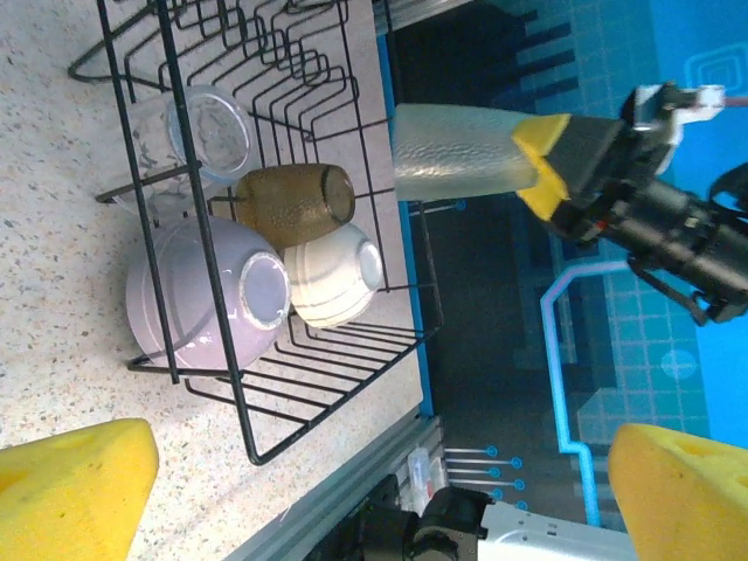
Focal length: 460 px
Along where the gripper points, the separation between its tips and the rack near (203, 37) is 37.9 centimeters.
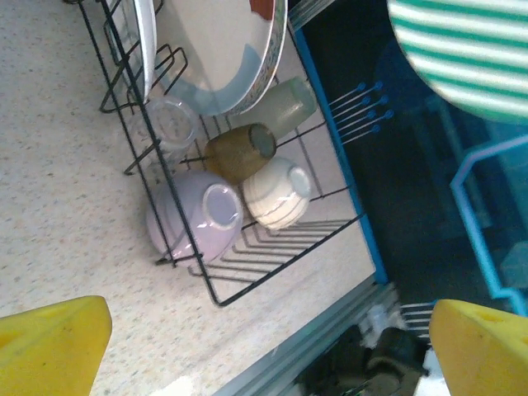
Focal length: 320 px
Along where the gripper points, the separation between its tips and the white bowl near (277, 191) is 33.8 centimeters.
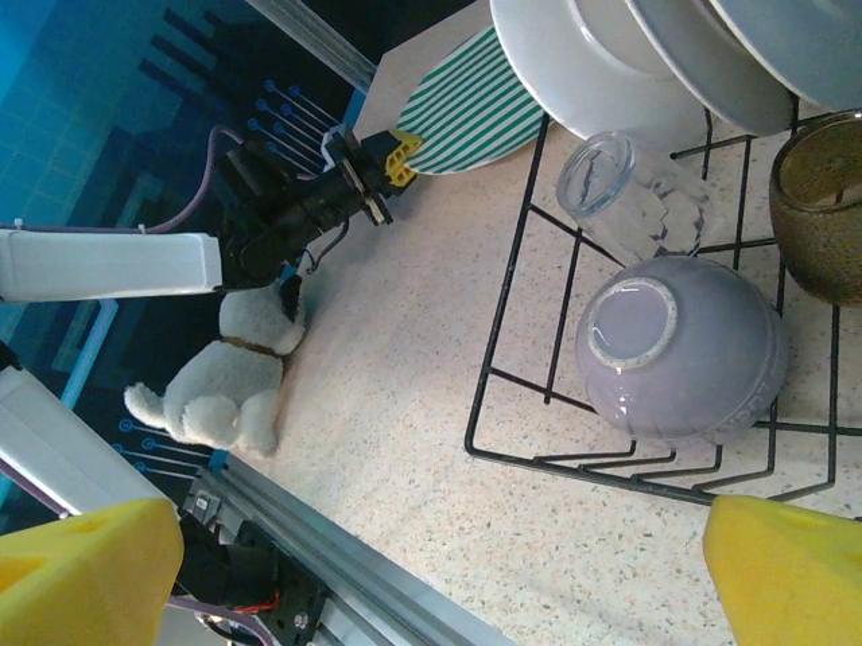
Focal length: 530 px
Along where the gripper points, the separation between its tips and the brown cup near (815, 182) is 18.9 centimeters.
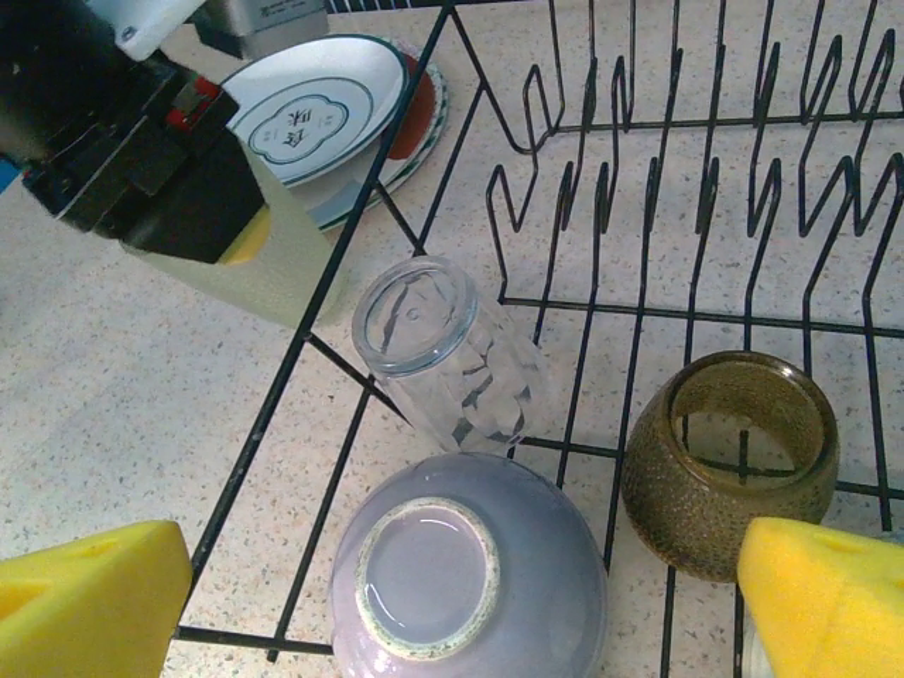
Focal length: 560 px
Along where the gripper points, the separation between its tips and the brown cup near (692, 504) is 6.9 centimeters.
